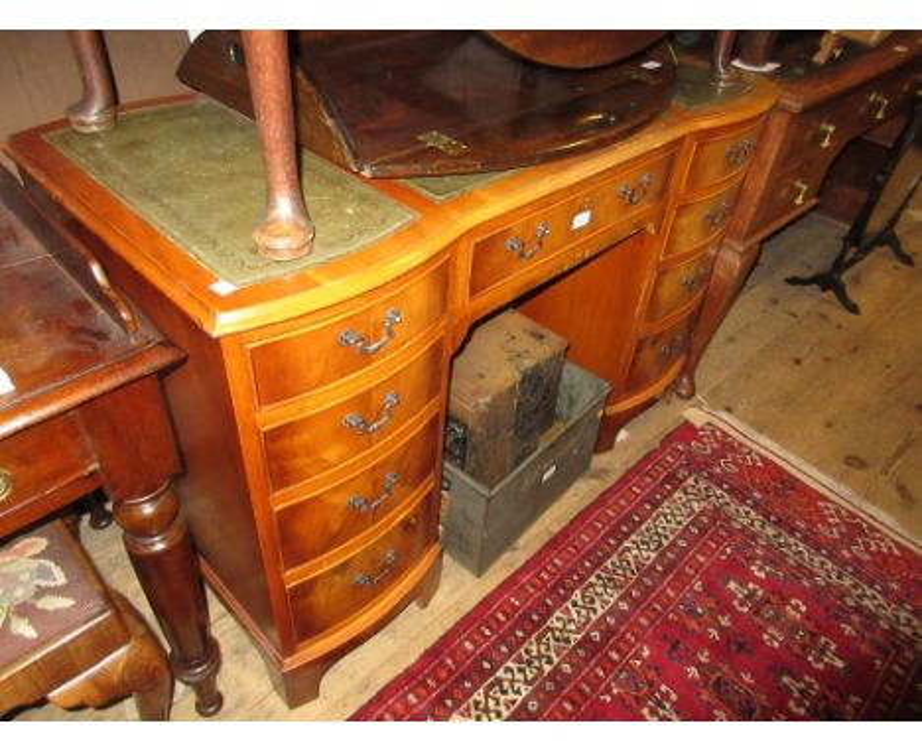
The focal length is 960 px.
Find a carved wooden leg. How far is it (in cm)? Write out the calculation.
Position in the image: (156, 527)
Edges: (117, 393), (211, 712)
Size in the image = √((211 - 117)² + (712 - 393)²) = 333 px
True size ≈ 57.0 cm
Depth = focal length · true size / size in the image = 960 · 57.0 / 333 = 164.3 cm
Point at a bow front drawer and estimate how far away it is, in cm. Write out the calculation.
Position in the image: (347, 340)
Edges: (257, 385), (446, 292)
Size in the image = √((446 - 257)² + (385 - 292)²) = 211 px
True size ≈ 34.1 cm
Depth = focal length · true size / size in the image = 960 · 34.1 / 211 = 155.1 cm
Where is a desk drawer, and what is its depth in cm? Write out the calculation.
Position in the image: (566, 223)
Edges: (471, 273), (670, 166)
Size in the image = √((670 - 471)² + (273 - 166)²) = 226 px
True size ≈ 45.4 cm
Depth = focal length · true size / size in the image = 960 · 45.4 / 226 = 192.8 cm
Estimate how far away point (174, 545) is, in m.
1.715
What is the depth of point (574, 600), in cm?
240.2
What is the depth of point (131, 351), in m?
1.450
